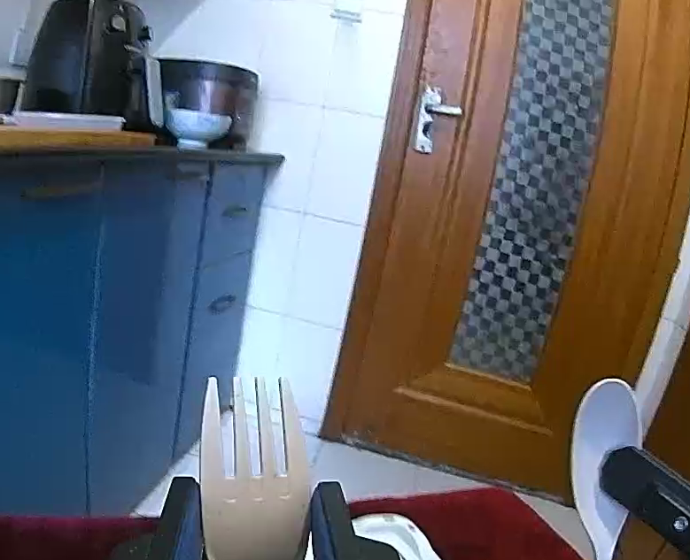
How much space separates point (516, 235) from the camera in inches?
56.08

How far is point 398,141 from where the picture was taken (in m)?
1.420

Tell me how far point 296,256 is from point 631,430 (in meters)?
1.390

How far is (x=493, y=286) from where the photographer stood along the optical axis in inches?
57.43

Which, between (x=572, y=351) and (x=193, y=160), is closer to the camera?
(x=193, y=160)

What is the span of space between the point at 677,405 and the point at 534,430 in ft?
1.454

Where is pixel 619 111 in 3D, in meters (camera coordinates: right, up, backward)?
(0.753, 0.476, -1.300)

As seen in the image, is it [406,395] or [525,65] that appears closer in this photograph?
[525,65]

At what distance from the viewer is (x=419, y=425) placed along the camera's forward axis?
1.545 metres

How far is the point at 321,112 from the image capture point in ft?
4.745

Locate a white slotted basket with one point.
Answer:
[399, 548]

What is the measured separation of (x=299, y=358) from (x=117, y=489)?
2.385ft

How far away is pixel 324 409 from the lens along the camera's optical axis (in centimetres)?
159.9

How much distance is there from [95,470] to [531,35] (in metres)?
1.467

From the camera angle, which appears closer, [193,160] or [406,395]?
[193,160]

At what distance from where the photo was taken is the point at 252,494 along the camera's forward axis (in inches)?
4.61

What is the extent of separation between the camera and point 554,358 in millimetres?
1453

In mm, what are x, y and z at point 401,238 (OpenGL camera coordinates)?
(154, 114, -1468)
